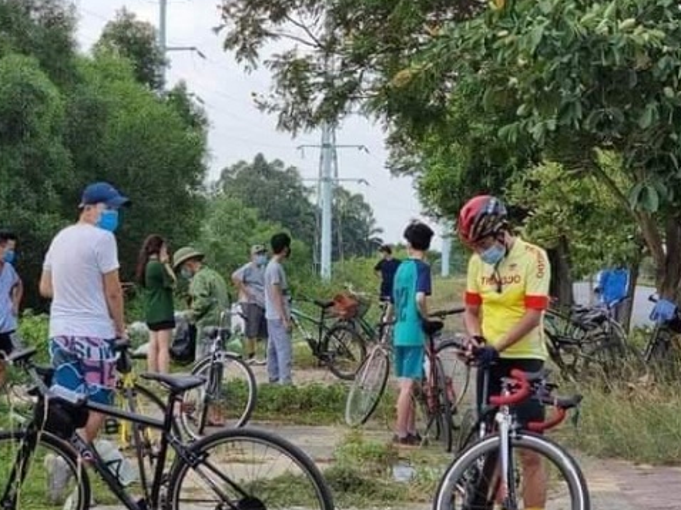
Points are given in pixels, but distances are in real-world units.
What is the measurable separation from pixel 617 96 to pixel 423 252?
1.98 meters

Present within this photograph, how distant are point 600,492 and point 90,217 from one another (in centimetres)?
379

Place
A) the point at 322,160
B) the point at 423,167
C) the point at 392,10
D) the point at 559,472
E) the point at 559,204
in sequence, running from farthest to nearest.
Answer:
the point at 322,160 > the point at 423,167 > the point at 559,204 > the point at 392,10 > the point at 559,472

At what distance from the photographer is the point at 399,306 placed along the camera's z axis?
11045 mm

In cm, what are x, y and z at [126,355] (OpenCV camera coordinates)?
(-127, 60, 815)

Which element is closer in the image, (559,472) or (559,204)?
(559,472)

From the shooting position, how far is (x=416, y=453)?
34.3 ft

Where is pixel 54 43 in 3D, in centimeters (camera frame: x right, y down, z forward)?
(-809, -600, 3879)

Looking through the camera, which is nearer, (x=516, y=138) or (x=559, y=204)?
(x=516, y=138)

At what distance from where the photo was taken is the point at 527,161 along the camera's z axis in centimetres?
2143

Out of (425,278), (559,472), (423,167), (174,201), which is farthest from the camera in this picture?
(174,201)

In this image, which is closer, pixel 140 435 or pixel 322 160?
pixel 140 435

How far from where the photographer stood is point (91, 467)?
620cm

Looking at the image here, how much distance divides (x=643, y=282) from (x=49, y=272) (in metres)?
43.7

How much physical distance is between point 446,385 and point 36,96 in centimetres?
2145

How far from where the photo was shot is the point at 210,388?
11021 millimetres

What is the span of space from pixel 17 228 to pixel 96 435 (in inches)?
1010

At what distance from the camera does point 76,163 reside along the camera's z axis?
125 ft

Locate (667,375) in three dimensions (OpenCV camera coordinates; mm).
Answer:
(3099, 1141, 13228)

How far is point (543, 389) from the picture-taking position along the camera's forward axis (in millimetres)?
6657

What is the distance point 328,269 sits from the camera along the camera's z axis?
52.7 meters

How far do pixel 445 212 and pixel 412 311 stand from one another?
21.8 metres

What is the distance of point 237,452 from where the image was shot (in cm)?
608
